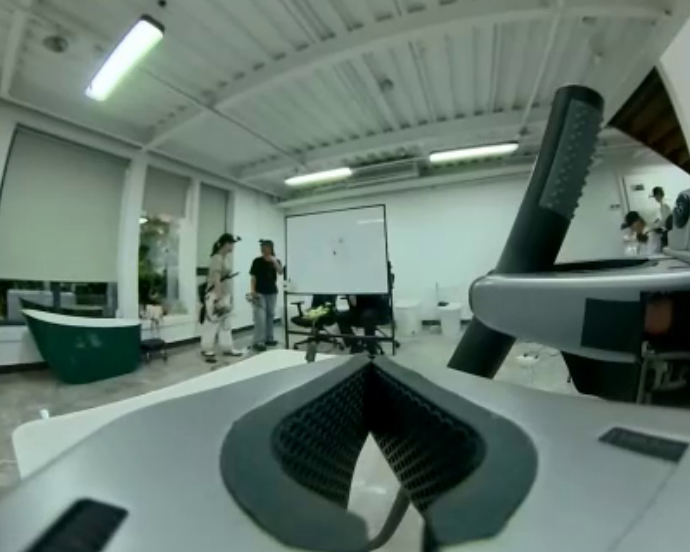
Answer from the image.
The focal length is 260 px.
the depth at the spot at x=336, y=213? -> 2.62 m.
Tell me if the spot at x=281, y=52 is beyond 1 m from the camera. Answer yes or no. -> Yes.
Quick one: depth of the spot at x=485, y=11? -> 1.00 m.
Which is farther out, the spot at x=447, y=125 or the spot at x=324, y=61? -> The spot at x=447, y=125.
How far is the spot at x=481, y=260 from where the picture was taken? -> 3.94 m.
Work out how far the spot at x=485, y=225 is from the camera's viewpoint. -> 3.86 m.
